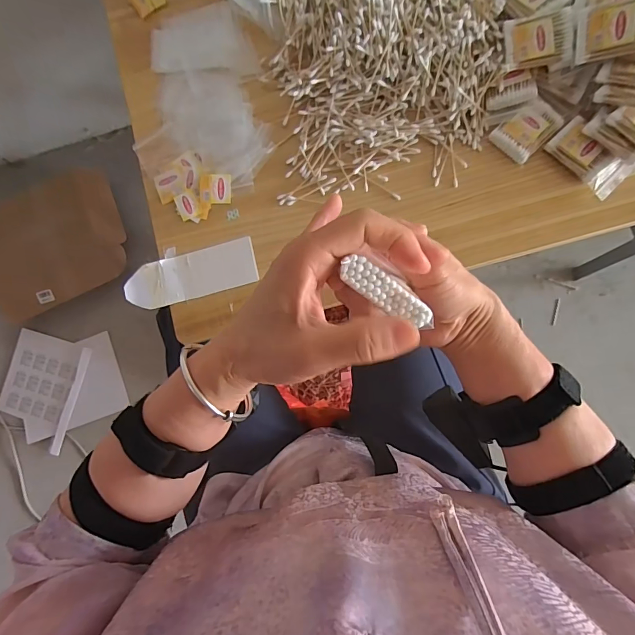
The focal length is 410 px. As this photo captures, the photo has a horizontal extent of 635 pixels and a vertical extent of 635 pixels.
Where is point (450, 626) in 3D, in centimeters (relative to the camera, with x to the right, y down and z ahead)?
(5.7, 13.3, 17.1)

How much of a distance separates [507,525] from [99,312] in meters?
1.067

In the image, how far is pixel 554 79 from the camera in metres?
0.539

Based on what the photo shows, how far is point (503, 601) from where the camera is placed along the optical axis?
0.184m

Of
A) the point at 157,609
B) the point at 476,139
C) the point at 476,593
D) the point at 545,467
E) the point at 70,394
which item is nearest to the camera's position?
the point at 476,593

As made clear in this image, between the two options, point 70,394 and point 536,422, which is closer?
point 536,422

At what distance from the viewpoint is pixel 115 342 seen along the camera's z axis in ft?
3.524

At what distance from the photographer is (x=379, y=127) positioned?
0.552 meters

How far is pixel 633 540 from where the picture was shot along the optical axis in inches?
10.56

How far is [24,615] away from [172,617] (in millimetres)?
95

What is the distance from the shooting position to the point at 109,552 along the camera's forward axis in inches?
10.23

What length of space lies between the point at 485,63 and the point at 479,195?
15.8cm

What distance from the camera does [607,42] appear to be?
495 mm

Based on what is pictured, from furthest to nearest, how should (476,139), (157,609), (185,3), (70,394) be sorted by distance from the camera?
(70,394), (185,3), (476,139), (157,609)

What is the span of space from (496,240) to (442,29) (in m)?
0.269

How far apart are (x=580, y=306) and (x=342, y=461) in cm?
87.4

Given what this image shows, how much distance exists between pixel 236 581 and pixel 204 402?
3.85 inches

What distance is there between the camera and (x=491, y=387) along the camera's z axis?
0.316 m

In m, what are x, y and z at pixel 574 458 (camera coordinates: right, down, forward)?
(0.178, 0.099, 0.289)

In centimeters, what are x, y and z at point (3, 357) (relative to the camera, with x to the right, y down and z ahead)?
(-88.5, 11.4, 108.9)

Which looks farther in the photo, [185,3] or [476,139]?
[185,3]

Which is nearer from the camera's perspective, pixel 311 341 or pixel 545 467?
pixel 311 341

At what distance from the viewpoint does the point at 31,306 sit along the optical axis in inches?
41.09
